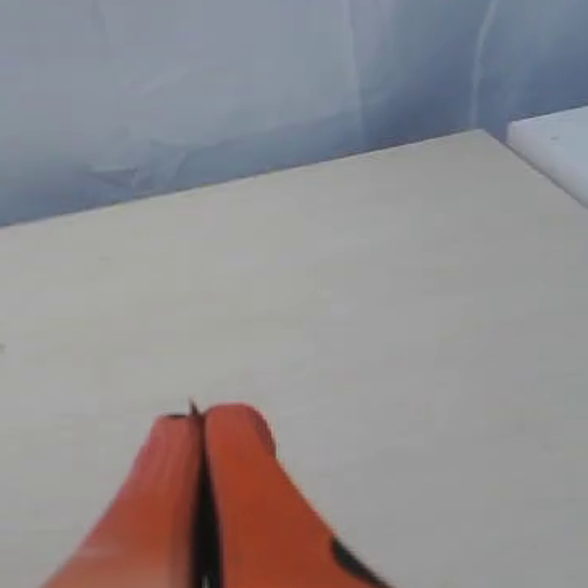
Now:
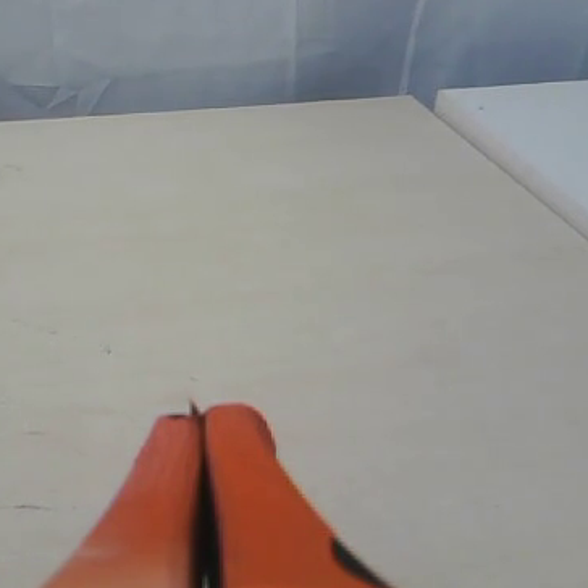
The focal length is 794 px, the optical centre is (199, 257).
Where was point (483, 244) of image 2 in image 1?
[571, 292]
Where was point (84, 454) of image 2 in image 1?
hidden
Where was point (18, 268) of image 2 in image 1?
[122, 367]
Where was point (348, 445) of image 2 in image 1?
[454, 528]
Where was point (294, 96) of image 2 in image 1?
[364, 142]
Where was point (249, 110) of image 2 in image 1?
[320, 168]
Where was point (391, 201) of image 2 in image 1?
[472, 253]
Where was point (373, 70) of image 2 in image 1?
[440, 106]
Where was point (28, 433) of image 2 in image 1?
hidden
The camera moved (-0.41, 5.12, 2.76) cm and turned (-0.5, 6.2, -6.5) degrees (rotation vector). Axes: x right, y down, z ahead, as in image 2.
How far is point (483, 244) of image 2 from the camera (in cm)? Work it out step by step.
In image 1: (571, 292)
Lens distortion: small
Corrected for the turn = (571, 292) rotated by (0.5, -6.2, 6.5) degrees = (465, 319)
Shift in y = 319 - 244 = 75 px
Pixels from centre = 319 - 257 = 62 px
Depth = (focal length * move down - pixels from centre * move ahead) / shift = (794 * 5.12 - 62 * 2.76) / 75 = (4065.28 - 171.12) / 75 = 3894.16 / 75 = 51.9 cm
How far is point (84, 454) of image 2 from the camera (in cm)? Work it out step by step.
In image 1: hidden, so can't triangulate
Estimated depth ~ 36.1 cm
